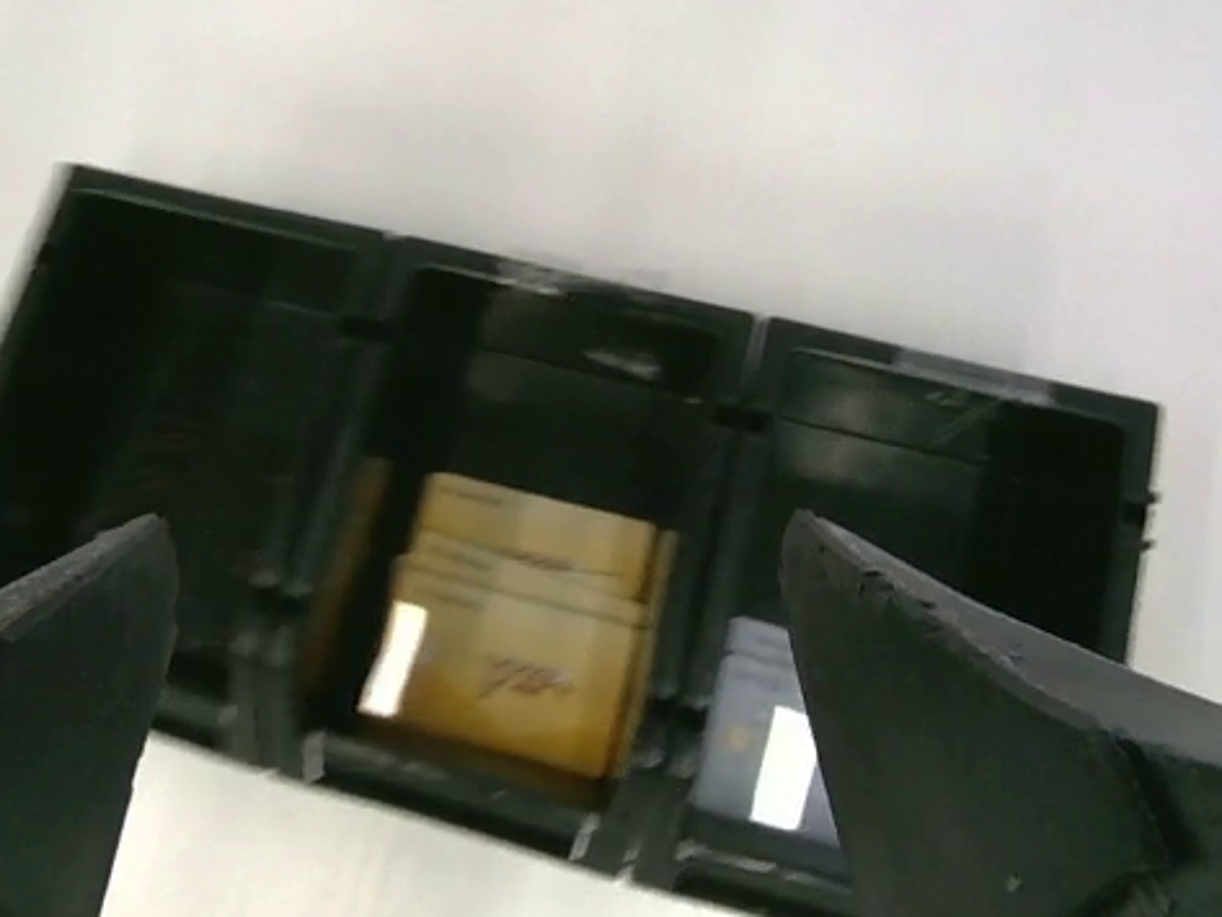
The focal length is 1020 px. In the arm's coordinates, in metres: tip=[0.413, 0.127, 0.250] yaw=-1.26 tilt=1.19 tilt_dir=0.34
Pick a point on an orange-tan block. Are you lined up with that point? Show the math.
Orange-tan block: pixel (517, 616)
Spot straight below the gripper: (538, 655)
Error right in the picture ≈ -0.007 m
Error up in the picture ≈ 0.014 m
Picture right, in the arm's axes = (cos(yaw), sin(yaw)) = (cos(-1.26), sin(-1.26)) = (0.306, -0.952)
Picture up, in the arm's axes = (-sin(yaw), cos(yaw)) = (0.952, 0.306)
Move = error right · picture right + error up · picture up = -0.007 · (0.306, -0.952) + 0.014 · (0.952, 0.306) = (0.011, 0.011) m
Target = tip + move = (0.413, 0.127) + (0.011, 0.011) = (0.424, 0.138) m
Length of the move = √(0.011² + 0.011²) = 0.016 m
Lined up (within 0.02 m)? 0.016 < 0.02, so yes
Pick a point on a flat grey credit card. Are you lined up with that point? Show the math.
Flat grey credit card: pixel (771, 745)
Spot straight below the gripper: (538, 655)
Error right in the picture ≈ 0.081 m
Error up in the picture ≈ -0.031 m
Picture right, in the arm's axes = (cos(yaw), sin(yaw)) = (cos(-1.26), sin(-1.26)) = (0.306, -0.952)
Picture up, in the arm's axes = (-sin(yaw), cos(yaw)) = (0.952, 0.306)
Move = error right · picture right + error up · picture up = 0.081 · (0.306, -0.952) + (-0.031) · (0.952, 0.306) = (-0.005, -0.087) m
Target = tip + move = (0.413, 0.127) + (-0.005, -0.087) = (0.408, 0.040) m
Length of the move = √((-0.005)² + (-0.087)²) = 0.087 m
Lined up (within 0.02 m)? 0.087 ≥ 0.02, so no
